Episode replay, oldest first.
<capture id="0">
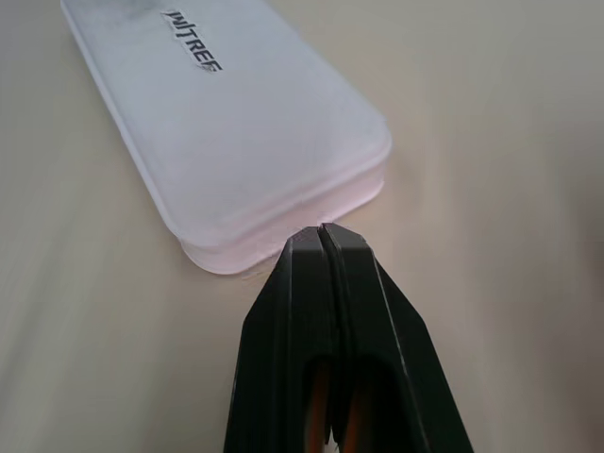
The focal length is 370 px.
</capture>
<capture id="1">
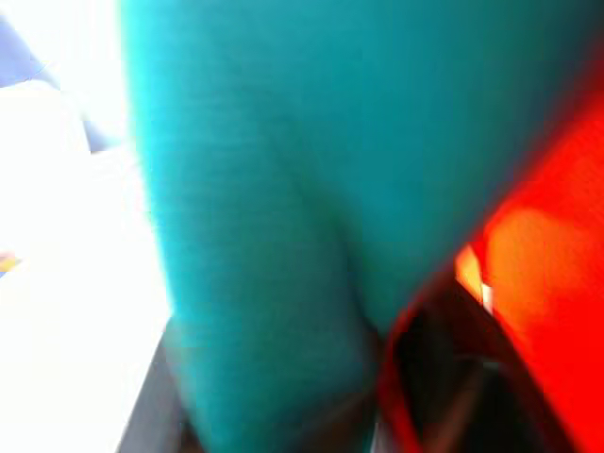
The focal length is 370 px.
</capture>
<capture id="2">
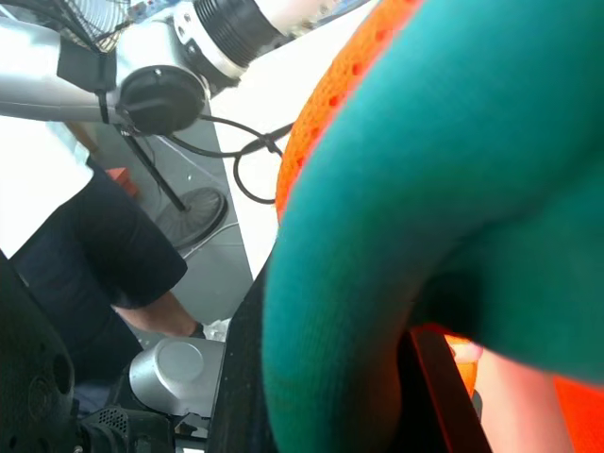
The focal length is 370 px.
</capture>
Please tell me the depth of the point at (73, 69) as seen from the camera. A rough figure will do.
28 cm.
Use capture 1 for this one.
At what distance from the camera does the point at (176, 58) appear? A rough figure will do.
6 cm.
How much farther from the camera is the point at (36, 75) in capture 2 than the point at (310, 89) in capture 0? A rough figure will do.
15 cm.
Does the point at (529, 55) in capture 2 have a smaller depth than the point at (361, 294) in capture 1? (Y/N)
Y.
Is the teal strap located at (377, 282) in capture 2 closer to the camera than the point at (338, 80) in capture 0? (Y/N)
Y.
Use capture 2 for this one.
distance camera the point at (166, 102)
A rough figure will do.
28 cm.
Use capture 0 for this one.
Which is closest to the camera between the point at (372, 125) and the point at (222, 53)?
The point at (372, 125).
